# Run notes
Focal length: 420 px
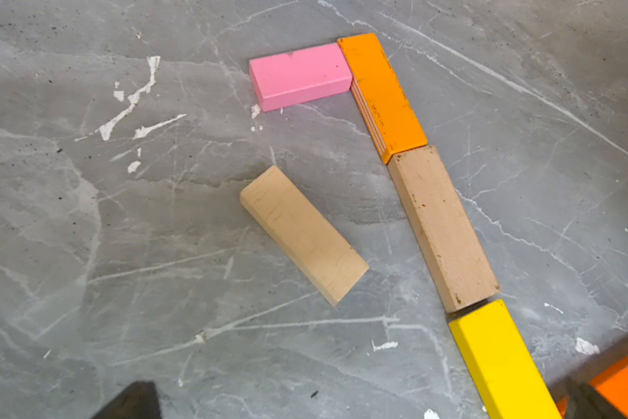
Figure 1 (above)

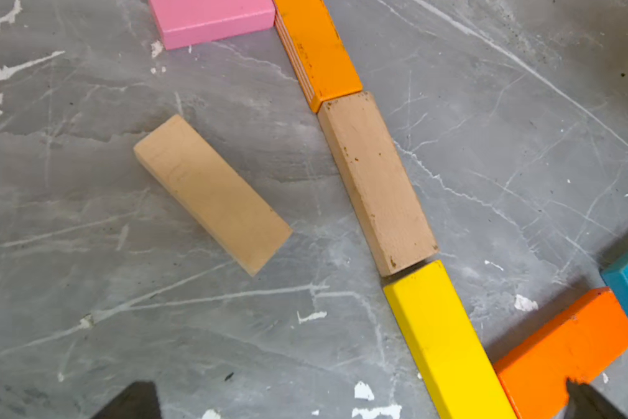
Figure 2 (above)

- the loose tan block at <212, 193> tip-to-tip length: 0.075 meters.
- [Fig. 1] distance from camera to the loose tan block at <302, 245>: 0.216 meters.
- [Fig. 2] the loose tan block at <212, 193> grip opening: 0.026 meters.
